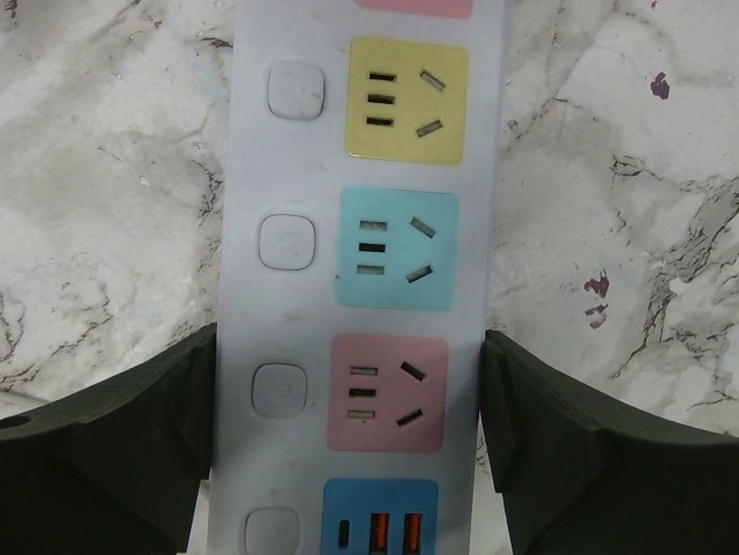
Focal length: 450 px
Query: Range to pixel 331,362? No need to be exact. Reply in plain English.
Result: It's 5 in away.
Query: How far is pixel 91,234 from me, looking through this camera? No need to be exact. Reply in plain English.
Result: I'd estimate 6 in.
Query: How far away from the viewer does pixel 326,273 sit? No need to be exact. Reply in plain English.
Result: Estimated at 5 in.
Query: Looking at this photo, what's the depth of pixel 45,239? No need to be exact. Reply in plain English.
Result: Around 6 in.
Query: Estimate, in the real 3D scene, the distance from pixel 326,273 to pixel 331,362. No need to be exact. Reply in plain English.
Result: About 1 in, straight-line.
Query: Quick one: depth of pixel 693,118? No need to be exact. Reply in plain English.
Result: It's 7 in away.
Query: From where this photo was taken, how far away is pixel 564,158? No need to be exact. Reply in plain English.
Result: About 7 in from the camera.
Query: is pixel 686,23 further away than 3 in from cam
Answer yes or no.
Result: Yes
